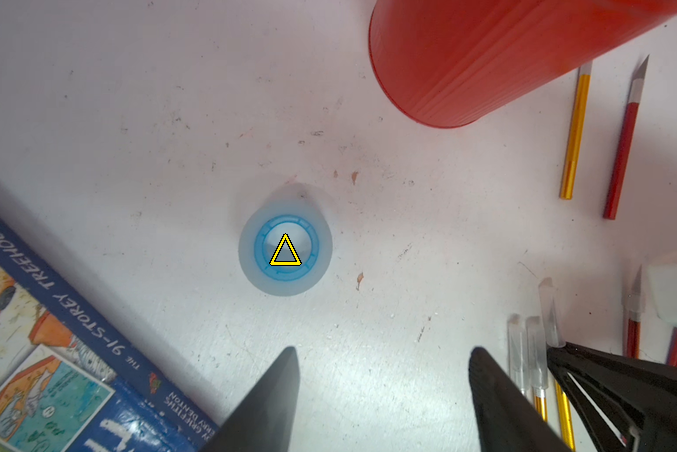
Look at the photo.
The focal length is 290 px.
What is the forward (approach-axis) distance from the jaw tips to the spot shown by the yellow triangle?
around 8 cm
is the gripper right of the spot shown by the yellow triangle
yes
